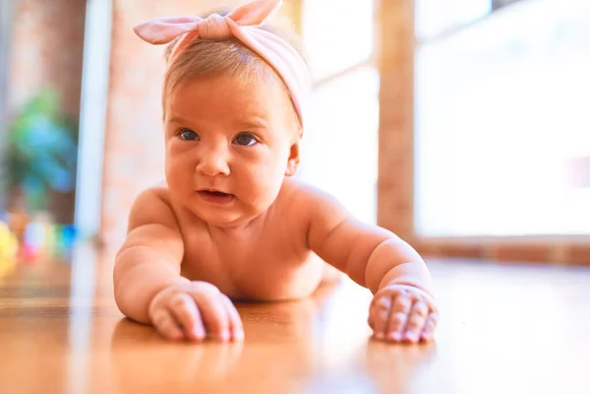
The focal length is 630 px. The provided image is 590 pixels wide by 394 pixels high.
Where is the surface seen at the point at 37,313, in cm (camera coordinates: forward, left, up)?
(89, 36, -17)

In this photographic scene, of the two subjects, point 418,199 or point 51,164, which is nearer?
point 418,199

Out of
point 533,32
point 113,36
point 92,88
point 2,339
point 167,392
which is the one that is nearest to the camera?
point 167,392

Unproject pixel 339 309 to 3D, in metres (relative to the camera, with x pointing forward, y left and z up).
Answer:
(1.03, -0.07, -0.18)

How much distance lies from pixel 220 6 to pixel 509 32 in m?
2.99

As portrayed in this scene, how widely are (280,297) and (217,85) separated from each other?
0.43m

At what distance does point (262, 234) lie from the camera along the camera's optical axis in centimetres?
108

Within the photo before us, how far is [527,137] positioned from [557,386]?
2336 mm

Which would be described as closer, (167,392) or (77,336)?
(167,392)

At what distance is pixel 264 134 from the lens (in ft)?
3.07

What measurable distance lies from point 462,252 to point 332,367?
103 inches

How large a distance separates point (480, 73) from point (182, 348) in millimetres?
2662

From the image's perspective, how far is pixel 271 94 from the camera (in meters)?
0.95

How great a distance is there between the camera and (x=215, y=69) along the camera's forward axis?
91cm

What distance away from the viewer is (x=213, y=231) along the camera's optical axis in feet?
3.48

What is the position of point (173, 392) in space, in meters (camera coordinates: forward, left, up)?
(0.45, 0.09, -0.14)

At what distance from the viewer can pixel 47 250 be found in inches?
150

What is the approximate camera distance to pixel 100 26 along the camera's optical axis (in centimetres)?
606

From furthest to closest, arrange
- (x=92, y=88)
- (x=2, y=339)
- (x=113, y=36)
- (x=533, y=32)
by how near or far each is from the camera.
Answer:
(x=92, y=88) > (x=113, y=36) > (x=533, y=32) > (x=2, y=339)

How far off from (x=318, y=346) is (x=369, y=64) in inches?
140

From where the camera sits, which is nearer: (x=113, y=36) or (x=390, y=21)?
(x=390, y=21)

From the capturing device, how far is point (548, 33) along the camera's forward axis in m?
2.61

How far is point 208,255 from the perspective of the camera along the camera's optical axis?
1.06m
